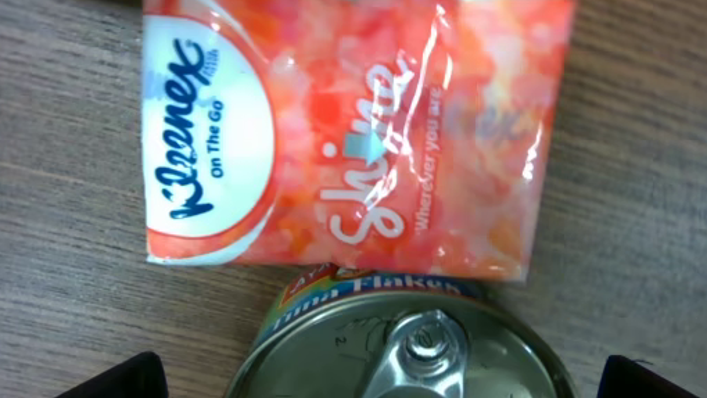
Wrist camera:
the tin can at [408, 384] camera depth:
86 millimetres
larger camera distance the spot at [67, 230] or the spot at [252, 94]:
the spot at [67, 230]
the spot at [348, 193] depth estimate:
78 millimetres
distance between the spot at [252, 94] and the tin can at [408, 384]:
60 millimetres
the spot at [678, 31] / the spot at [67, 230] distance:
155 millimetres
